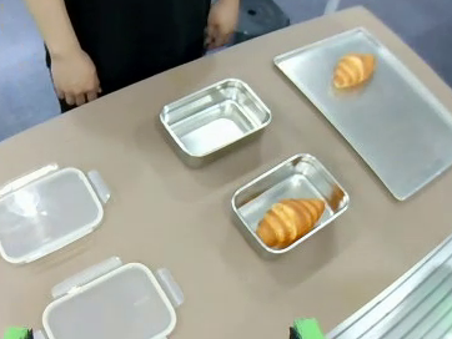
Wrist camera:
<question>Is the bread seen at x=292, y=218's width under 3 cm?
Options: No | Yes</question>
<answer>No</answer>
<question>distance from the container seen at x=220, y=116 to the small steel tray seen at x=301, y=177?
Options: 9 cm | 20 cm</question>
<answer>20 cm</answer>
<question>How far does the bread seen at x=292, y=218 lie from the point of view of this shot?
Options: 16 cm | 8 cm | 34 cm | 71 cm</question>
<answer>71 cm</answer>
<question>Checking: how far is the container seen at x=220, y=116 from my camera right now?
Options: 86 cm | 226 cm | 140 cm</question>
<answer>86 cm</answer>
